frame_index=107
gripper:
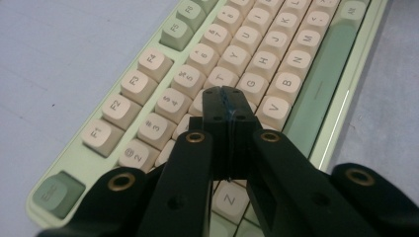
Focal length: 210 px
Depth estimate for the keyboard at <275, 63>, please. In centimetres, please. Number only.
13.7

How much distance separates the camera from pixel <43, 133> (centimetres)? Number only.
17.2

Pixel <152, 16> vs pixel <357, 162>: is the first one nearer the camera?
No

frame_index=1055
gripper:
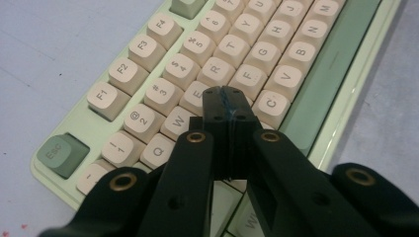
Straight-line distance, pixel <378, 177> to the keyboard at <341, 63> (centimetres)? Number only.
7.9

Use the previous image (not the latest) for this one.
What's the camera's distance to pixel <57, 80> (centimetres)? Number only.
19.3

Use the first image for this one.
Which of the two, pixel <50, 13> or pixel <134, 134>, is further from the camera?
pixel <50, 13>

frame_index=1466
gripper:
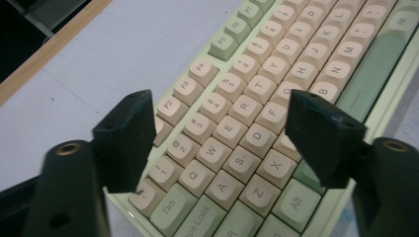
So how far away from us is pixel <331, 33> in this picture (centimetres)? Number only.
15.3

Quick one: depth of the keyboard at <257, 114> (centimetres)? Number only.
14.5

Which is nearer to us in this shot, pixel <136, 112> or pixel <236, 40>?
pixel <136, 112>

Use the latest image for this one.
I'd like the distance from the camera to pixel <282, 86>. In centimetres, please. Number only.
14.4

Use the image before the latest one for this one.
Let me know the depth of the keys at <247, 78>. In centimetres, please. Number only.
12.0

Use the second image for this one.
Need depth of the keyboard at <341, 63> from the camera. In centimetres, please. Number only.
11.8

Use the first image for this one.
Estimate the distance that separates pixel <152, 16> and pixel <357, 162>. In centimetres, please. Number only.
21.2

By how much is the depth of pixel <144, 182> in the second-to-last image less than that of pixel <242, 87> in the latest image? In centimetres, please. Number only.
9.2

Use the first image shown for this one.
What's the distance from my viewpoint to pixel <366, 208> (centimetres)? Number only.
5.3

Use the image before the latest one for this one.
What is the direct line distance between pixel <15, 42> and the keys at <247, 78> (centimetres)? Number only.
22.9

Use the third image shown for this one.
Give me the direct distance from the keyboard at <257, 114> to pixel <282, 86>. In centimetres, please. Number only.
2.5

